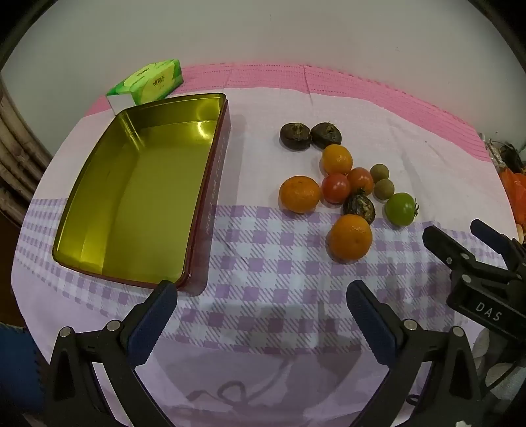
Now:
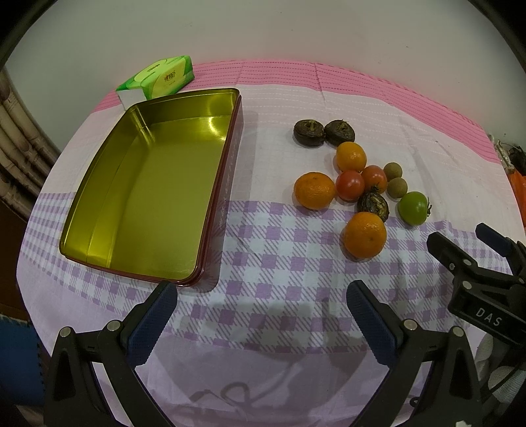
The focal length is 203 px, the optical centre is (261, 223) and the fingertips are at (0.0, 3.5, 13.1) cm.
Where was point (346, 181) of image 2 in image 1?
[332, 184]
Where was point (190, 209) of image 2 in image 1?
[179, 213]
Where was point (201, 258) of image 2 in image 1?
[188, 262]
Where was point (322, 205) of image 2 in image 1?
[308, 209]
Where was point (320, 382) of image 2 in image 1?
[311, 382]
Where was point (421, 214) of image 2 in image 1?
[408, 215]
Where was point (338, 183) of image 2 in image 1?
[324, 186]
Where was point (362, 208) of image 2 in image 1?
[348, 210]
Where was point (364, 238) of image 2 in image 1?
[350, 240]
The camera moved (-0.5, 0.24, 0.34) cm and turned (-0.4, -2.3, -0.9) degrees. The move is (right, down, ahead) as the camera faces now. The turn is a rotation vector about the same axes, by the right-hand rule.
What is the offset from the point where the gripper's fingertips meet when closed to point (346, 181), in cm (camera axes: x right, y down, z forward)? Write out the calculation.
In image 1: (332, 184)
Lens distortion: small
Without the rotation = (332, 184) rotated by (0.4, 2.3, 0.9) degrees = (342, 183)
Disparity in x = 342 - 346 = -4 px, too small to triangulate
Estimated depth ~ 18.0 cm
Right of the camera ~ 8.1 cm
Down from the camera ~ -4.1 cm
Offset = (right, down, depth) - fingertips = (8.1, -4.1, 18.0) - (0.0, 3.5, 13.1) = (8.1, -7.6, 4.9) cm
Between the fingers? no
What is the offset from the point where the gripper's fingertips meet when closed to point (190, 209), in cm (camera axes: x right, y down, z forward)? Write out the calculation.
In image 1: (179, 213)
Lens distortion: small
Without the rotation = (179, 213) rotated by (0.4, 2.3, 0.9) degrees = (188, 211)
Disparity in x = 188 - 190 = -2 px, too small to triangulate
Estimated depth ~ 19.9 cm
Right of the camera ~ -7.3 cm
Down from the camera ~ -1.5 cm
Offset = (right, down, depth) - fingertips = (-7.3, -1.5, 19.9) - (0.0, 3.5, 13.1) = (-7.3, -5.0, 6.8) cm
Between the fingers? no
